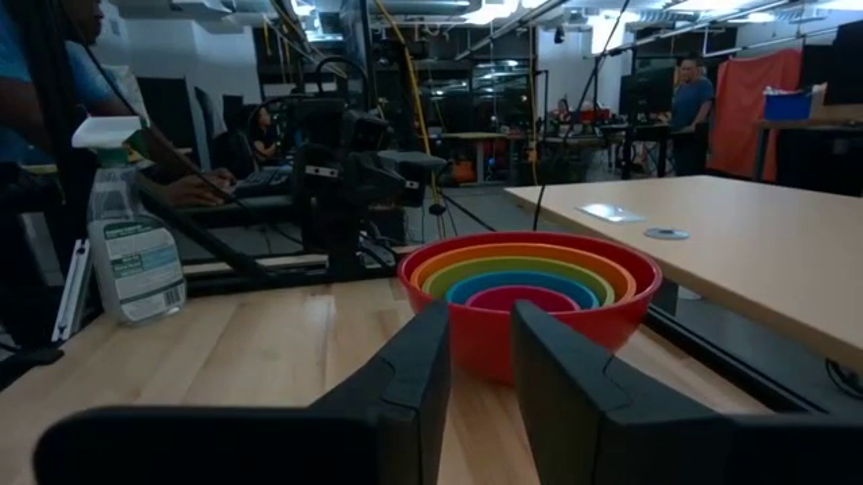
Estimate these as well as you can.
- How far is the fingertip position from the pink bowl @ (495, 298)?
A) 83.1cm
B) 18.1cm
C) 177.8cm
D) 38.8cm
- D) 38.8cm
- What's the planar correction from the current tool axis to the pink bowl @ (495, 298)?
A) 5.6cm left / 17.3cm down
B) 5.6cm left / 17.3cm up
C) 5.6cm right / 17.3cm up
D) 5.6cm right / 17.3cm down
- D) 5.6cm right / 17.3cm down
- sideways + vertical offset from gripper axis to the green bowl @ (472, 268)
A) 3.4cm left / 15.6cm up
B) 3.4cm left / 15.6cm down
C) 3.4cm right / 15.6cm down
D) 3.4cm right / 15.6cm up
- C) 3.4cm right / 15.6cm down
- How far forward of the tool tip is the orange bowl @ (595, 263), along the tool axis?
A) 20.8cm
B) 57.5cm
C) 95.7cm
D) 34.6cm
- D) 34.6cm
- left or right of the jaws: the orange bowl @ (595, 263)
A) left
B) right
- B) right
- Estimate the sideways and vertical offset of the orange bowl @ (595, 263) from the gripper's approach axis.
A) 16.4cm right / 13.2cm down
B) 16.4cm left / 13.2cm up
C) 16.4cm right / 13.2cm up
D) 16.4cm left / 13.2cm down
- A) 16.4cm right / 13.2cm down
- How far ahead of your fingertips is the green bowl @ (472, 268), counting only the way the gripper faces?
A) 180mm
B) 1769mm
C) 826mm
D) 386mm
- D) 386mm
